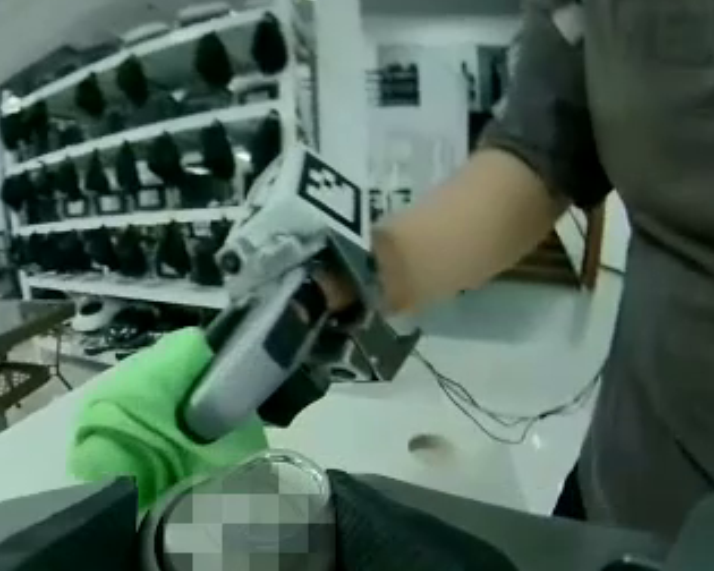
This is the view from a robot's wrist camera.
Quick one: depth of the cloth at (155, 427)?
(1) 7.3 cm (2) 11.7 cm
2
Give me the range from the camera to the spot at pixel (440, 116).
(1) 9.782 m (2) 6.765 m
2
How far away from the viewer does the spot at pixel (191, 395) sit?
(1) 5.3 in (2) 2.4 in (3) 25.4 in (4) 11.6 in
1
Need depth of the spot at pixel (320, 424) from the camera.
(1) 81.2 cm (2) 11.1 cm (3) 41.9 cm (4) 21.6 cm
3
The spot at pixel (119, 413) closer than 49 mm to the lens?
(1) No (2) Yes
1
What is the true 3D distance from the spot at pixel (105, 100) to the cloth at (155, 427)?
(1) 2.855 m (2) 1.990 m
2
